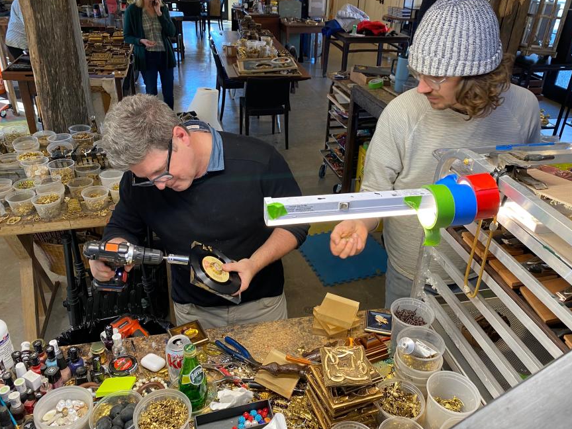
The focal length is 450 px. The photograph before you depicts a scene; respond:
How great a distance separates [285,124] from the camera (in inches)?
248

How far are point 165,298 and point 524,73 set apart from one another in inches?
218

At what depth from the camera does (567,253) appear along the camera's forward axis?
107 cm

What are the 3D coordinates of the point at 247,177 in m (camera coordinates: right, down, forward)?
(-0.18, -0.17, 2.04)

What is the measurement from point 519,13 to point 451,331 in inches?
166

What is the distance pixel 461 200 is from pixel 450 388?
2.26 feet

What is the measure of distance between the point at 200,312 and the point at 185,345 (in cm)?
81

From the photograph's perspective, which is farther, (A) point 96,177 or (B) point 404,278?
(A) point 96,177

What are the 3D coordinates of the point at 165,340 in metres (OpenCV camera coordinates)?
(-0.48, 0.51, 1.81)

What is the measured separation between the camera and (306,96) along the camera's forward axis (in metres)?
8.75

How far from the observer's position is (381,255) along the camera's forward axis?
4314 mm

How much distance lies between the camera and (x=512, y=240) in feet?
4.60

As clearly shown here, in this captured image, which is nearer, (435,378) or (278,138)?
(435,378)

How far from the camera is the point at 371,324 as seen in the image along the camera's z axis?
1785mm

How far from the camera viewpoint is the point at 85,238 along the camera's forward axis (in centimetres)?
330

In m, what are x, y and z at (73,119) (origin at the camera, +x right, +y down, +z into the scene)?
(-1.81, -0.81, 3.80)

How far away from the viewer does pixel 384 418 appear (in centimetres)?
136

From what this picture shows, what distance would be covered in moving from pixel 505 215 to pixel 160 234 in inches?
59.4

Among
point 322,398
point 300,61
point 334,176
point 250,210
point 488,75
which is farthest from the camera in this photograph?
point 300,61

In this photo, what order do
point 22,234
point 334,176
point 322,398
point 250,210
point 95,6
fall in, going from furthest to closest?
point 95,6, point 334,176, point 22,234, point 250,210, point 322,398

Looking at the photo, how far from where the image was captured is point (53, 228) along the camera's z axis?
8.89ft

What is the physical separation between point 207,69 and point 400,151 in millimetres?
9054

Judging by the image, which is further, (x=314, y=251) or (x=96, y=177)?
(x=314, y=251)
